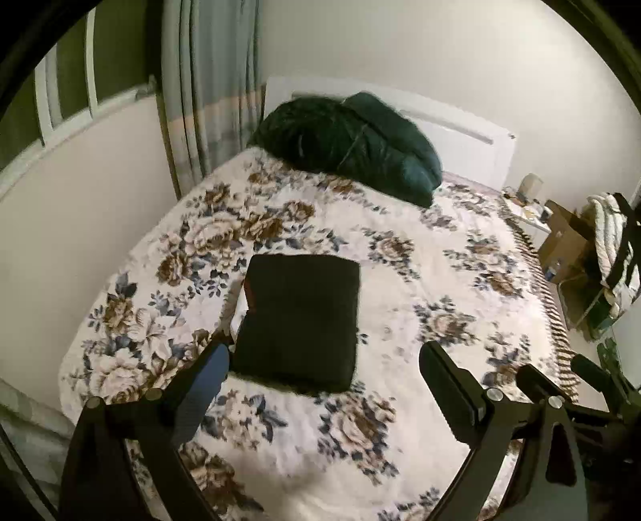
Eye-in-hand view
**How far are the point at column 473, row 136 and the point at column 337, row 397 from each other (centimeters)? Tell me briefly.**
Roughly 164.7 cm.

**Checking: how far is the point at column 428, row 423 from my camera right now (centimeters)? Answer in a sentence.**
I'd estimate 42.5 cm.

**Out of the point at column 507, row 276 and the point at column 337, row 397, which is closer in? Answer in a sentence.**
Pretty sure it's the point at column 337, row 397.

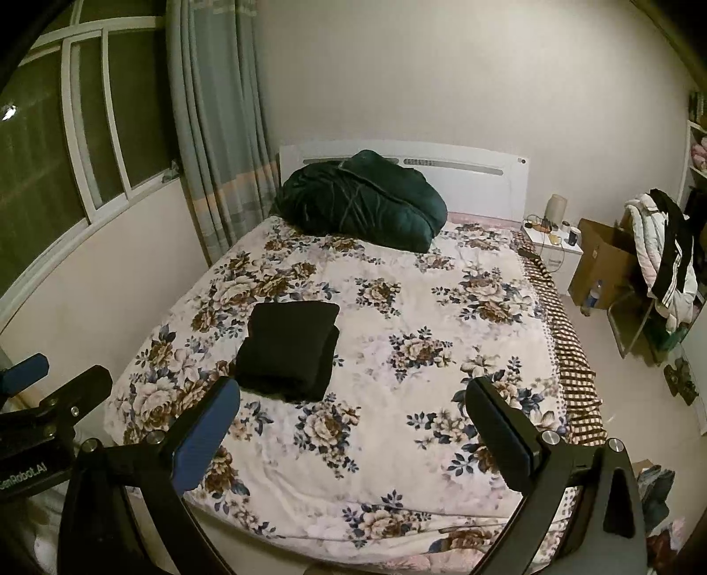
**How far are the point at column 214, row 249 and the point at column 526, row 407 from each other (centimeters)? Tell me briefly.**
Roughly 175.2 cm.

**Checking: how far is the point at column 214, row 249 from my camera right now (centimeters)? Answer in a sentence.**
I'd estimate 155.3 cm.

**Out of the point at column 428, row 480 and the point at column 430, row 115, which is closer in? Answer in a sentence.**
Pretty sure it's the point at column 428, row 480.

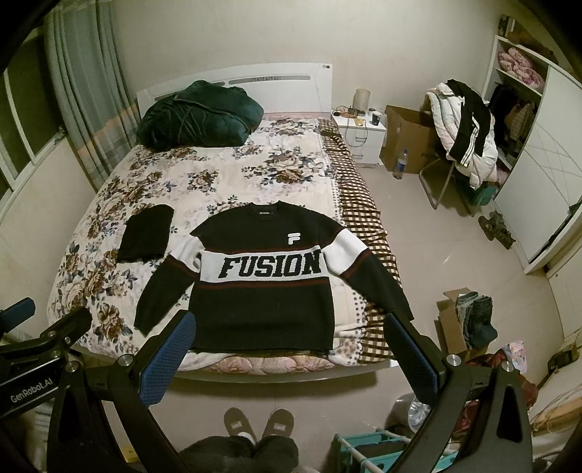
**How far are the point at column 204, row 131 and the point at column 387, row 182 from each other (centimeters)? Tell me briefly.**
Roughly 144.1 cm.

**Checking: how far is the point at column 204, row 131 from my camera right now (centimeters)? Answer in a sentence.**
I'd estimate 122.6 cm.

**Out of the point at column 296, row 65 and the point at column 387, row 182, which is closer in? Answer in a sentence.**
Pretty sure it's the point at column 296, row 65.

